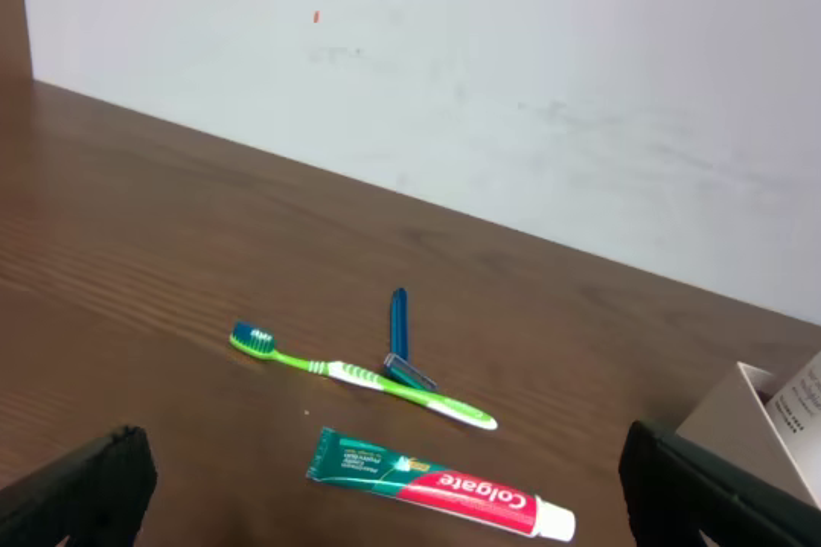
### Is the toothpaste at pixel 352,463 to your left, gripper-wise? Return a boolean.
true

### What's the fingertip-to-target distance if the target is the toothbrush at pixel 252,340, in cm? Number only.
25

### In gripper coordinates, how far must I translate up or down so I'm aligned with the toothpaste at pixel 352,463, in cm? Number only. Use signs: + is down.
14

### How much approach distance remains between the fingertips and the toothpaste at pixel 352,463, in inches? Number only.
5

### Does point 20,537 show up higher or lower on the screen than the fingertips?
lower

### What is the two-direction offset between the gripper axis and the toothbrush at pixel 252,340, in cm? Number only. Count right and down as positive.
[-8, 11]

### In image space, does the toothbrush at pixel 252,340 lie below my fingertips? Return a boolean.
false

